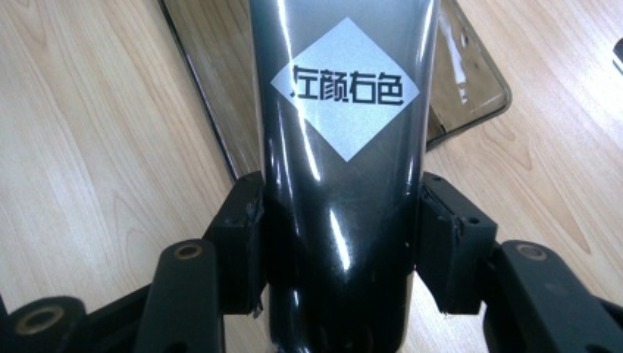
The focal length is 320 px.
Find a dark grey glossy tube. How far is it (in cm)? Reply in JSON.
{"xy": [338, 147], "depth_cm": 7.4}
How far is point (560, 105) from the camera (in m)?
0.250
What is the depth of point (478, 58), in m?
0.182
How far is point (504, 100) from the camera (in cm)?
17.1
